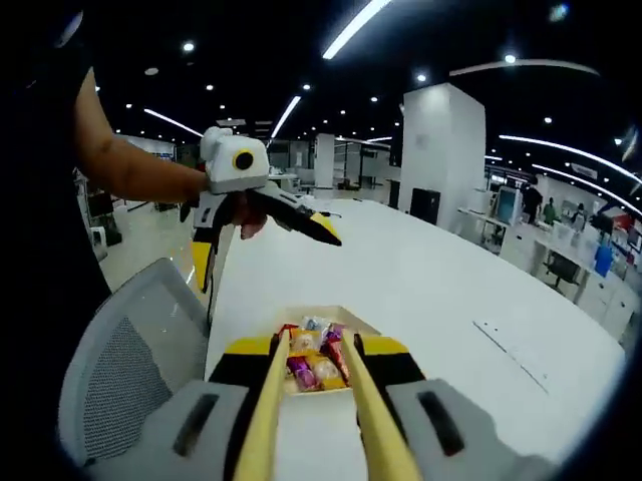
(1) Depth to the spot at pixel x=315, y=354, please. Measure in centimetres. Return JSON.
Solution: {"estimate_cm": 29.7}
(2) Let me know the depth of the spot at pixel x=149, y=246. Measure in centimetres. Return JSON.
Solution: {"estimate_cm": 263.8}
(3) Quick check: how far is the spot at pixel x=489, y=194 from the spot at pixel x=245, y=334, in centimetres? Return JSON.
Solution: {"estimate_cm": 287.4}
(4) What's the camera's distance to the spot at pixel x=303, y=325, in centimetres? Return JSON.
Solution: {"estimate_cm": 39.0}
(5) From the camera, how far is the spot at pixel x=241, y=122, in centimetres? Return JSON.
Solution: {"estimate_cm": 521.3}
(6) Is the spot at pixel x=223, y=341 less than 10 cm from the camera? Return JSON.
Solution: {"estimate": false}
